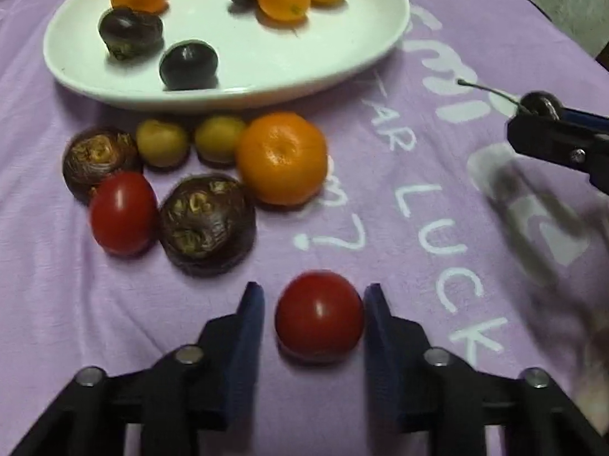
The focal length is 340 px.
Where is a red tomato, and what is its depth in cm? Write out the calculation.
Location: (320, 307)
Opposite edges: (275, 316), (363, 316)
Size in the image = 363 − 275 = 88 px
Physical size ≈ 2.9 cm
Depth = focal length × physical size / size in the image = 340 × 2.9 / 88 = 11.2 cm
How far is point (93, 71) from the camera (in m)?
0.166
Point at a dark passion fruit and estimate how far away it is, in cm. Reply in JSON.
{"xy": [130, 32], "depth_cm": 15.7}
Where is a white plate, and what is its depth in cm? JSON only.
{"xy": [265, 65], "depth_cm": 18.6}
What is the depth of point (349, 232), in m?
0.146
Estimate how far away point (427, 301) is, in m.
0.132
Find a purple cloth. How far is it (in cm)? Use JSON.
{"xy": [429, 149], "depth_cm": 17.4}
